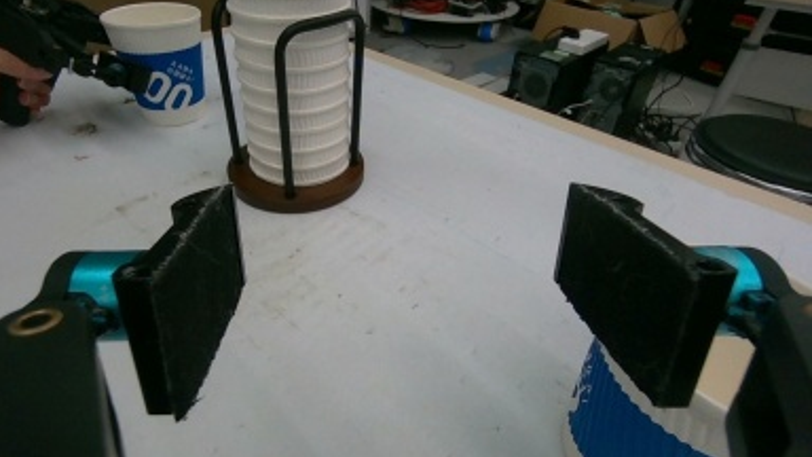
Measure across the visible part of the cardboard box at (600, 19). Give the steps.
Physical span ≈ 66.7 cm
Edge pixels: (540, 12), (680, 29)
Span in pixels = √((680 - 540)² + (29 - 12)²) = 141 px
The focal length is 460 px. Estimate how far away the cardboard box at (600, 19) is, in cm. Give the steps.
Depth = focal length × physical span / span in pixels = 460 × 66.7 / 141 = 217.6 cm
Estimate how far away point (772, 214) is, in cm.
34.8
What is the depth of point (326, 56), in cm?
28.7
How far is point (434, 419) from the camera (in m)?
0.21
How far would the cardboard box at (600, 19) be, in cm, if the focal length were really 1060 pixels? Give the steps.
Depth = focal length × physical span / span in pixels = 1060 × 66.7 / 141 = 501.4 cm
